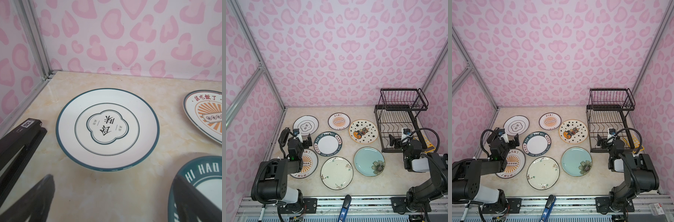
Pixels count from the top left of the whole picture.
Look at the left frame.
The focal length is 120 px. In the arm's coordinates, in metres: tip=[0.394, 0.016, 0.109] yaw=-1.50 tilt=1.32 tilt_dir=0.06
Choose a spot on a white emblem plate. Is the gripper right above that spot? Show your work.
White emblem plate: pixel (107, 129)
Spot straight below the gripper: (108, 216)
Offset right in the picture ~ -0.004 m
Offset up in the picture ~ 0.130 m
Picture right, in the arm's axes = (cos(yaw), sin(yaw)) = (cos(-1.50), sin(-1.50)) = (0.071, -0.997)
Picture up, in the arm's axes = (-sin(yaw), cos(yaw)) = (0.997, 0.071)
Move = offset right * picture right + offset up * picture up = -0.004 * (0.071, -0.997) + 0.130 * (0.997, 0.071) = (0.129, 0.013) m
Target = tip + move = (0.394, 0.016) + (0.129, 0.013) = (0.523, 0.029) m
Length of the move = sqrt(0.129**2 + 0.013**2) = 0.130 m
Lined up (within 0.02 m)? 0.130 >= 0.02, so no
